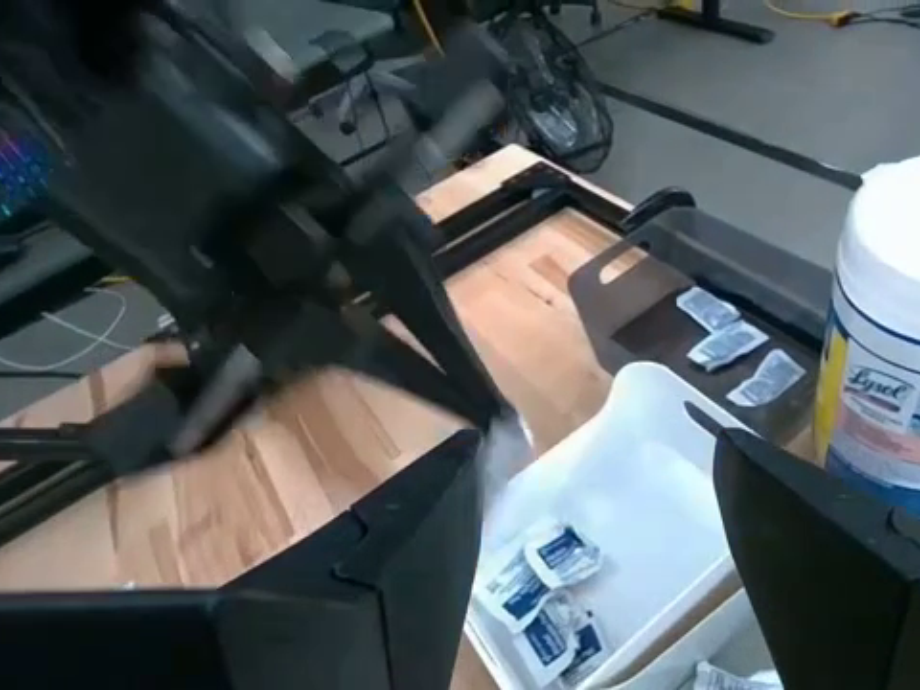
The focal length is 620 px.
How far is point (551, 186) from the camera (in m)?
0.716
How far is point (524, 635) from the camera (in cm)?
37.9
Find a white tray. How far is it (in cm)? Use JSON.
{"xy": [621, 480], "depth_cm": 44.6}
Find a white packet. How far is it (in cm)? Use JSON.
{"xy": [562, 554], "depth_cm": 41.1}
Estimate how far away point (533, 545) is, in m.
0.420
